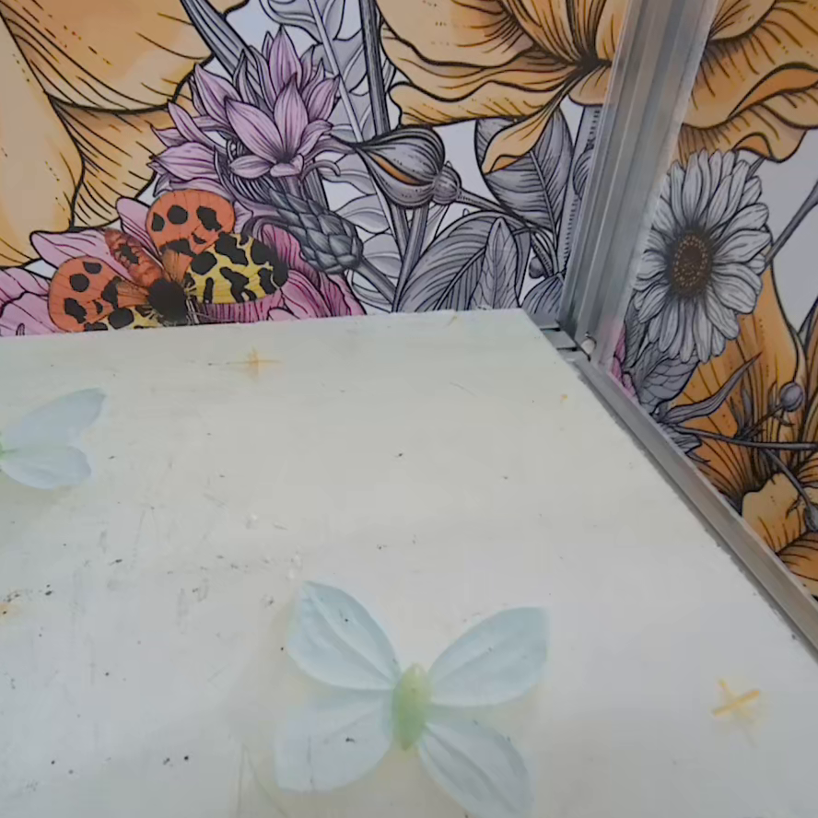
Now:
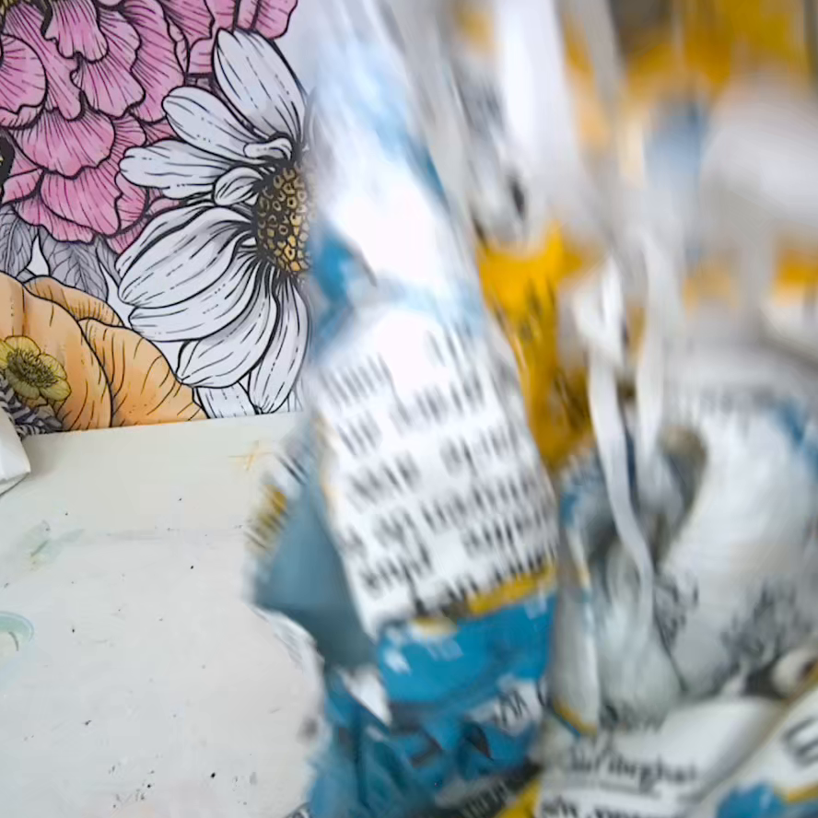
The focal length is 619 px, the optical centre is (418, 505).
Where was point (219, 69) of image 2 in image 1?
out of view
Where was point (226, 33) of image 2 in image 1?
out of view
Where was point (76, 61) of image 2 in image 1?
out of view
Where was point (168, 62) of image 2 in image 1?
out of view
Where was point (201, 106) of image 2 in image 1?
out of view
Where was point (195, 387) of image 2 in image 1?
out of view
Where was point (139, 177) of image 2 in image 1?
out of view
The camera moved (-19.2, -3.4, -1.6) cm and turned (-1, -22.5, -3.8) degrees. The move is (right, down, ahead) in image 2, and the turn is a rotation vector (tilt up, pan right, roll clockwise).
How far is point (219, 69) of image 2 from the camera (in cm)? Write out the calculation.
Same point in image 1: out of view, so can't triangulate
Estimated depth ≈ 37.3 cm
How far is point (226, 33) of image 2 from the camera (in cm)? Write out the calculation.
Same point in image 1: out of view, so can't triangulate
Estimated depth ≈ 36.1 cm
